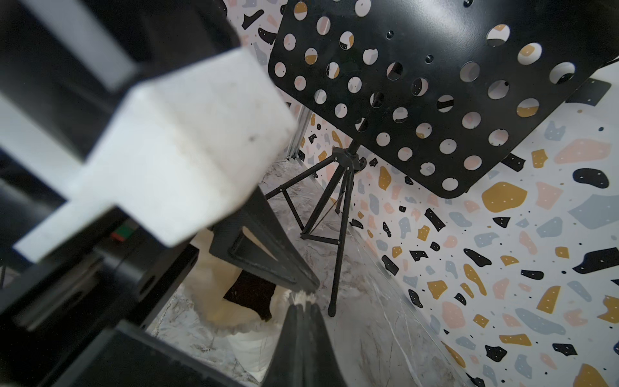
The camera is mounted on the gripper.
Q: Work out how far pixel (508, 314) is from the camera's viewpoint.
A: 0.442 meters
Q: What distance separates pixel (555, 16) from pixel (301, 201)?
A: 0.580 meters
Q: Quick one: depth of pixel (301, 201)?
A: 0.698 meters
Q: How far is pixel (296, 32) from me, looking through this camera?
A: 0.353 meters
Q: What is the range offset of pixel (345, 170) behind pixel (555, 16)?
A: 0.219 meters
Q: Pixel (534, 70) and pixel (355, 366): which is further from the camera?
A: pixel (355, 366)
